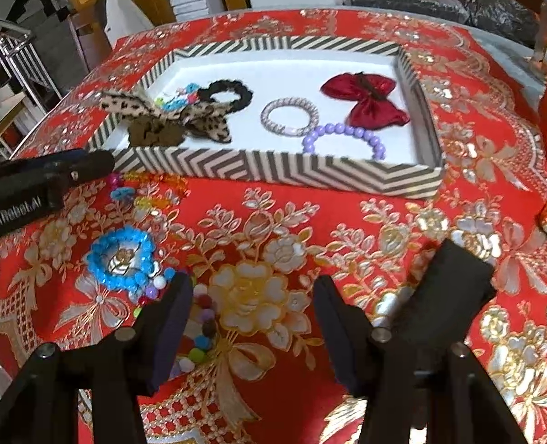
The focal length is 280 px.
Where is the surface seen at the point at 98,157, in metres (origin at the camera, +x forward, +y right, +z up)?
(0.155, -0.115, 0.042)

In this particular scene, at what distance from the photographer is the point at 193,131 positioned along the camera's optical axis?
0.258m

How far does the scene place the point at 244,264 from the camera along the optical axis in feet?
0.616

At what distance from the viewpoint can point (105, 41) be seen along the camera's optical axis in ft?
3.097

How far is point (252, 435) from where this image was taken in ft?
0.414

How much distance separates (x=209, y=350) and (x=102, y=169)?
13.7cm

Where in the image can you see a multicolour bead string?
(199, 330)

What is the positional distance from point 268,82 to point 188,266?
236mm

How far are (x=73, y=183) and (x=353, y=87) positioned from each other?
270mm

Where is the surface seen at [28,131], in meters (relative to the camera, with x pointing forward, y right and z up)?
(1.986, -2.564, 0.927)

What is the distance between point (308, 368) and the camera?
0.146 m

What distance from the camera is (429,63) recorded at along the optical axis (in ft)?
1.026

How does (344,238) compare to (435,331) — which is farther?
(344,238)

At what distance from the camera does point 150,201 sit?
23.0 cm

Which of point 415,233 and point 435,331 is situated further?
point 415,233

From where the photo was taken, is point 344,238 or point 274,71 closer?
point 344,238

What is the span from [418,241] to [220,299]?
0.466 feet

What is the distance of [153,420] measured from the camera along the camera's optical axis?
0.432 feet
